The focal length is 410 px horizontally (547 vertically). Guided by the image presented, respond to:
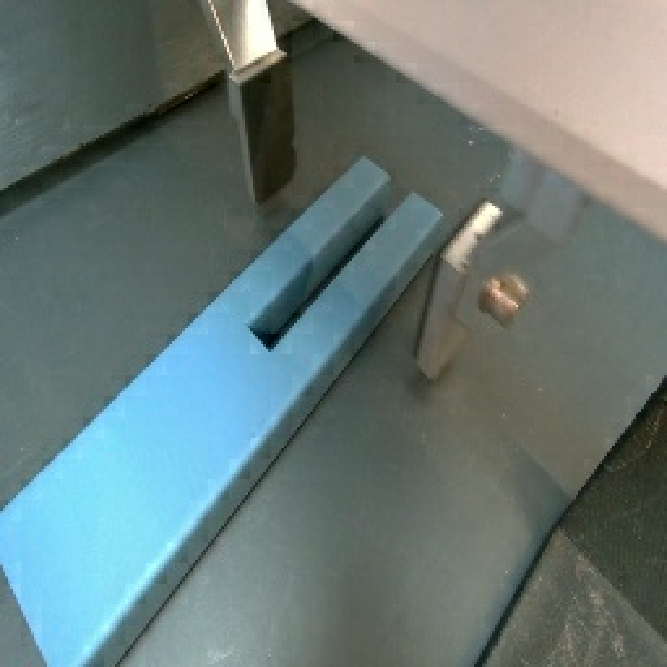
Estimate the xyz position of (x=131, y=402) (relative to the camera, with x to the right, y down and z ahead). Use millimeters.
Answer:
(-55, 15, 115)

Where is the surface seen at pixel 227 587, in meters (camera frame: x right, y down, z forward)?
(-0.026, 0.051, 0.108)

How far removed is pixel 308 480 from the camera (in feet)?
0.397

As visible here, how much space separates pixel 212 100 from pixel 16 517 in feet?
0.545

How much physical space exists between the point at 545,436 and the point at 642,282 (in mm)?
72

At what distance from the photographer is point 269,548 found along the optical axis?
0.369 ft

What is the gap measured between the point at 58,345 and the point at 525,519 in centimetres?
15.8

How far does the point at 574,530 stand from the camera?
106mm

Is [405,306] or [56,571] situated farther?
[405,306]

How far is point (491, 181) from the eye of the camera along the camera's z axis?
0.182m

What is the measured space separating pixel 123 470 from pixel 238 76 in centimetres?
9.6

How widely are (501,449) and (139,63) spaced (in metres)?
0.196

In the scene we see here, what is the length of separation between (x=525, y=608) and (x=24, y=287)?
0.604 feet

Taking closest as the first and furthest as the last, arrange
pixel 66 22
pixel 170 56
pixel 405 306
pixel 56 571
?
pixel 56 571 → pixel 405 306 → pixel 66 22 → pixel 170 56

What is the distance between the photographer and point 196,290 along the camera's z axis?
0.153 meters

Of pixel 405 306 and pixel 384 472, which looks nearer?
pixel 384 472

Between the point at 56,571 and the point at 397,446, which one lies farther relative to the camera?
the point at 397,446

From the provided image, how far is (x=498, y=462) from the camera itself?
12.4 centimetres

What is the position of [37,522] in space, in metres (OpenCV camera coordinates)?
(-0.071, 0.035, 0.100)

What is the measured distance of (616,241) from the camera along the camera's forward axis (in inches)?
6.55

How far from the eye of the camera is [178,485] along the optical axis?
10.5cm

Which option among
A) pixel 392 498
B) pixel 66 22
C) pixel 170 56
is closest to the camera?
pixel 392 498

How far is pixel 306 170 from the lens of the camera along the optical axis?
0.184 m
